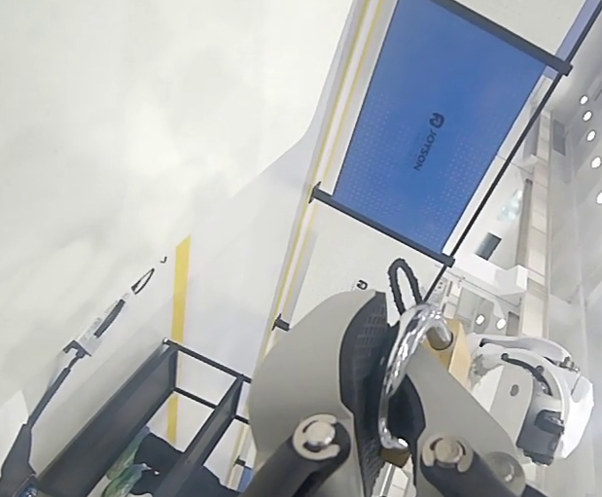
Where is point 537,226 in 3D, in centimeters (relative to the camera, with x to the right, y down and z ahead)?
(437.2, -50.5, 827.4)

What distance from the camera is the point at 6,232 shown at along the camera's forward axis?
250mm

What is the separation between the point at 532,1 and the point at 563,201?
7077 mm

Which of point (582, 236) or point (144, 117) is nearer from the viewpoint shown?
point (144, 117)

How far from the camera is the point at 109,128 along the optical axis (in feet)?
0.948

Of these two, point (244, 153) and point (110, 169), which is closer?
point (110, 169)

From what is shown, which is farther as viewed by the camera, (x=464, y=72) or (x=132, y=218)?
(x=464, y=72)

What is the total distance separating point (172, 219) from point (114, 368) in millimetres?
1745

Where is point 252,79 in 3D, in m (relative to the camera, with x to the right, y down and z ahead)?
(-0.038, -0.139, 0.436)

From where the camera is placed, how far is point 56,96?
0.242 meters

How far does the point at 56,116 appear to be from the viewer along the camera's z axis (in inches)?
9.76

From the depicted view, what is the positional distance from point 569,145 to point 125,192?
10922 millimetres

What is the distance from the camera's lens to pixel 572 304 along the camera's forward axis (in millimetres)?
7349

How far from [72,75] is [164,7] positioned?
6.9 cm

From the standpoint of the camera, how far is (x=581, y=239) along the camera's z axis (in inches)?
303.87

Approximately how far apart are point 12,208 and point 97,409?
6.585 ft

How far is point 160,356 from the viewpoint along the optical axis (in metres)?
2.304

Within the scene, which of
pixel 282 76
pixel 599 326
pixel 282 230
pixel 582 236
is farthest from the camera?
pixel 582 236

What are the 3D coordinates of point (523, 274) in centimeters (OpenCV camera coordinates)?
(389.5, 38.4, 775.4)

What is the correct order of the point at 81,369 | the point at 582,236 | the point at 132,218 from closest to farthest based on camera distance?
the point at 132,218
the point at 81,369
the point at 582,236

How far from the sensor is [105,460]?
2.060m

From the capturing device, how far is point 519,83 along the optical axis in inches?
106.43

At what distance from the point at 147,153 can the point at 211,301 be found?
247.1cm
